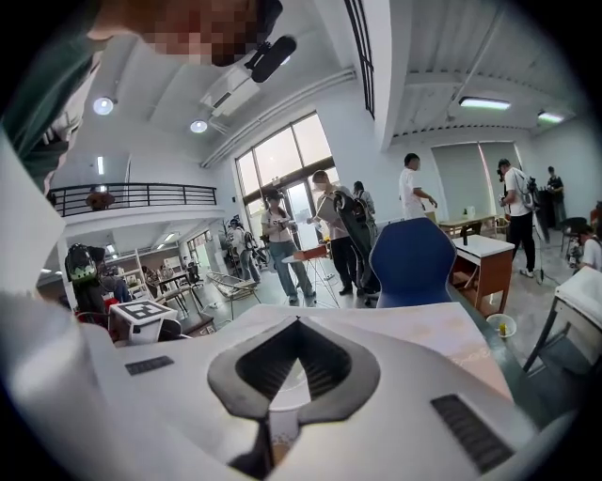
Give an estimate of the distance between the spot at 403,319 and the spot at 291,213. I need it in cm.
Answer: My estimate is 407.2 centimetres.
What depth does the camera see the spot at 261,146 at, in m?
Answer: 4.039 metres.
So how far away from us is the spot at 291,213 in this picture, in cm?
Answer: I'd say 412.3 centimetres.
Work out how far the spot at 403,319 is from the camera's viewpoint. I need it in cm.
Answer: That's 24.2 centimetres.
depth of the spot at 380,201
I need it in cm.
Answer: That's 284.8 centimetres.
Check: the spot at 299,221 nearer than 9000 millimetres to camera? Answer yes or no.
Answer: Yes
